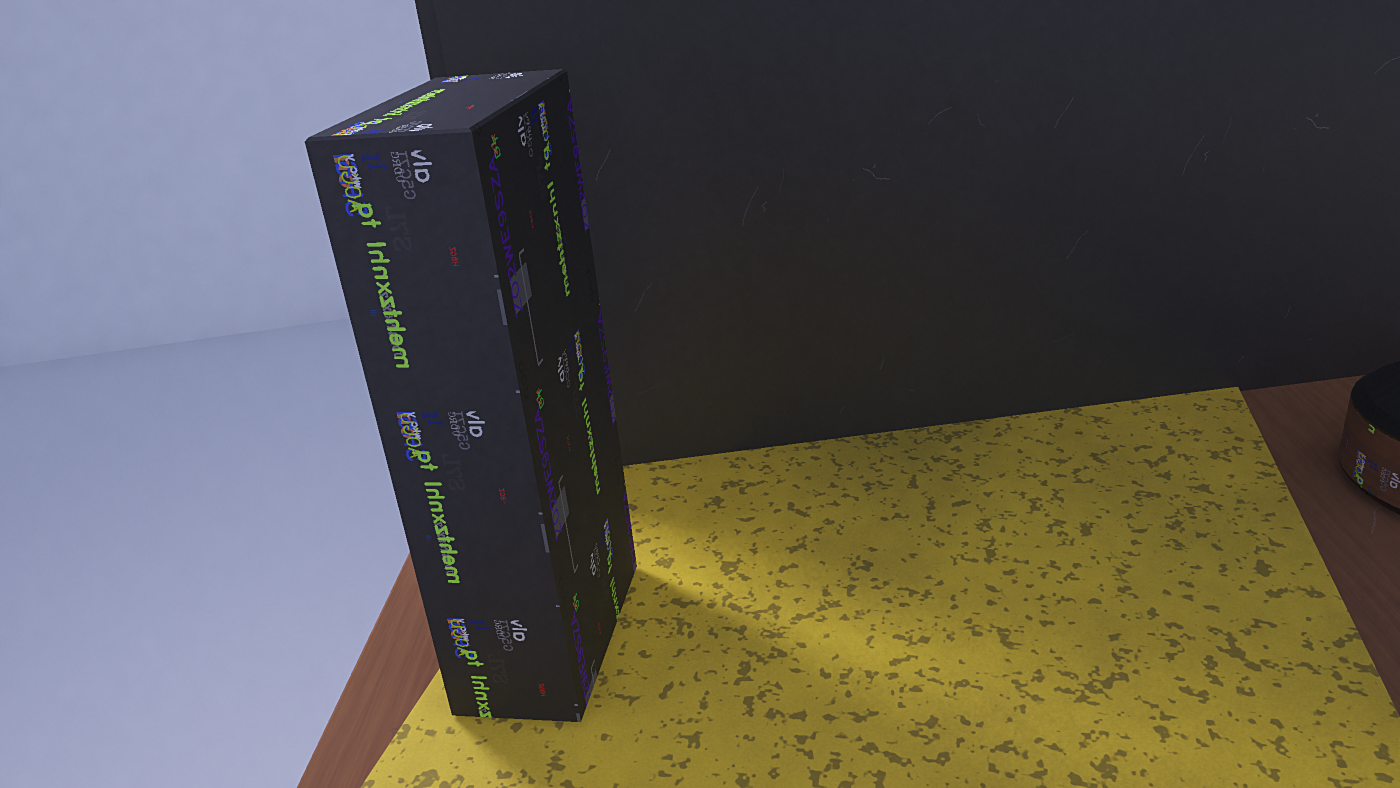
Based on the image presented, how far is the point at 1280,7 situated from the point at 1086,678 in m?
0.271

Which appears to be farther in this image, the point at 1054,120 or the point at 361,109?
the point at 361,109

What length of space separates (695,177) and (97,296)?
3.400 metres

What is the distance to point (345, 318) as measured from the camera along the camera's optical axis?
338.8 centimetres

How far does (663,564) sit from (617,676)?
6.1 cm

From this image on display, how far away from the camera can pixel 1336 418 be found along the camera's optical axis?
442 mm

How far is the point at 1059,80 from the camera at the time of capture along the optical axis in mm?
401

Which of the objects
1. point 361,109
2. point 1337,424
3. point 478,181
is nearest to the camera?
point 478,181

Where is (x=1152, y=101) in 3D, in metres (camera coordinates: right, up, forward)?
(0.178, 0.115, 0.408)

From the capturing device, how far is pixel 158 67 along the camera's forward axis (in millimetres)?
2985

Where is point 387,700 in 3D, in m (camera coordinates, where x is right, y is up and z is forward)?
(-0.101, -0.100, 0.336)

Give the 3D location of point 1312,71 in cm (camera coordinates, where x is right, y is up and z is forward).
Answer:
(24.2, 12.8, 41.0)

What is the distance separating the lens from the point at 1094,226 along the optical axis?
1.406 ft

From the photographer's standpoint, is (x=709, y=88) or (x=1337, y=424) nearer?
(x=709, y=88)

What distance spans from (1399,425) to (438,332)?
0.333 metres

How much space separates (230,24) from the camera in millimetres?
2969

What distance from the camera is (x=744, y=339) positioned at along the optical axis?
17.10 inches

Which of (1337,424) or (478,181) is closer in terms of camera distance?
(478,181)

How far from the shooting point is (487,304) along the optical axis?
256 mm

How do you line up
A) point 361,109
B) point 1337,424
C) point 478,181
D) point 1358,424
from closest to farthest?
point 478,181 → point 1358,424 → point 1337,424 → point 361,109

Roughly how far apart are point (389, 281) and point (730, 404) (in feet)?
0.698

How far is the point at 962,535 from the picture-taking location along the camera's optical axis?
38.5cm

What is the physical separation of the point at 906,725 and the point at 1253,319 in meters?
0.271
